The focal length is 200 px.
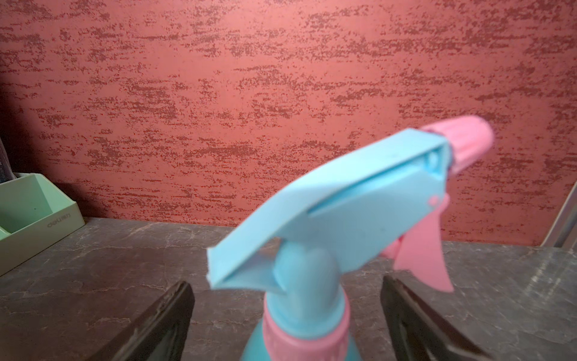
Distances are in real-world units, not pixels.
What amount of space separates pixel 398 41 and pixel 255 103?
0.667 feet

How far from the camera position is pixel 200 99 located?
310mm

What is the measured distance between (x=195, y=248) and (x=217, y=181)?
109 millimetres

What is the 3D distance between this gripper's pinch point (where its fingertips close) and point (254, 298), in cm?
16.7

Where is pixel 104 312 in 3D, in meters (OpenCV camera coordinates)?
(-0.198, 0.140, 0.222)

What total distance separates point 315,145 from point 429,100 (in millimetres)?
166

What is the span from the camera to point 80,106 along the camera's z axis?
33.4 centimetres

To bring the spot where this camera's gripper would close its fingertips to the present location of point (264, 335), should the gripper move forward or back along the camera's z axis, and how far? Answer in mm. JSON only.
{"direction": "back", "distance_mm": 24}

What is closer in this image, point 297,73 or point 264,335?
point 264,335

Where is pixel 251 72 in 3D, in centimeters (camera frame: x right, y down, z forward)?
(-4.6, -13.9, 28.9)

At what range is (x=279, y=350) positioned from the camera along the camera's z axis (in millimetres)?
64

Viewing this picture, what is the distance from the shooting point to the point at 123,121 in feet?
1.10

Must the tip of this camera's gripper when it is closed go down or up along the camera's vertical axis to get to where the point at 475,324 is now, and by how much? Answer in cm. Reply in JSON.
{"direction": "down", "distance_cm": 9.2}

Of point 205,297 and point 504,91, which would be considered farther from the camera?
point 504,91

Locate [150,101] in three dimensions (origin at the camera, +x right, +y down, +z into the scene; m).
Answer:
(-0.212, -0.110, 0.319)

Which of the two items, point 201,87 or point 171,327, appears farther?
point 201,87

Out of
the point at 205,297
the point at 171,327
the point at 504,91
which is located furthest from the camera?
the point at 504,91

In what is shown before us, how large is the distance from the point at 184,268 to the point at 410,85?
15.22 inches

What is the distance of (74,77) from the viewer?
318mm

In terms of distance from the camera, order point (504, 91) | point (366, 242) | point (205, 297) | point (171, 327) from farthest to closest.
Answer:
point (504, 91), point (205, 297), point (171, 327), point (366, 242)

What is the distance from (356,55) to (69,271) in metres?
0.47

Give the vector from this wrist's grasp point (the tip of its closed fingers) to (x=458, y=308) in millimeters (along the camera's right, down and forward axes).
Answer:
(191, 85, 128)

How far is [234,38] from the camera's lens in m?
0.28

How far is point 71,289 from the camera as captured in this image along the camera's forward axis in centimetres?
24.8

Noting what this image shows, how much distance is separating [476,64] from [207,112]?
1.228ft

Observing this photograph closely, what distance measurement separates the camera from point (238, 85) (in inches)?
11.68

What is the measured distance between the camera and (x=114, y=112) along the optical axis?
333 mm
